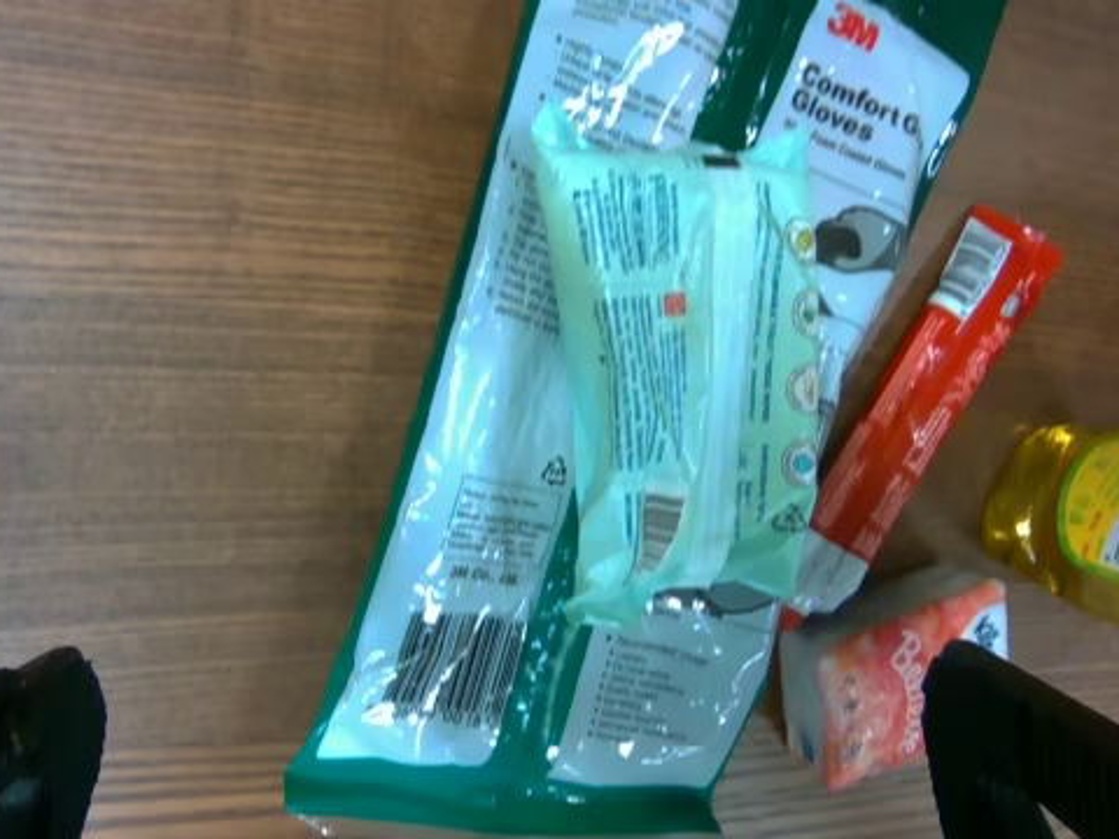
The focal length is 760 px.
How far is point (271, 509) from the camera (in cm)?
20.2
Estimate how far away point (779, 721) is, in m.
0.262
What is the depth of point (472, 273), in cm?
19.1
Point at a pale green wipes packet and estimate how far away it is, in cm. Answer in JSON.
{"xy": [677, 224], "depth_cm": 17.9}
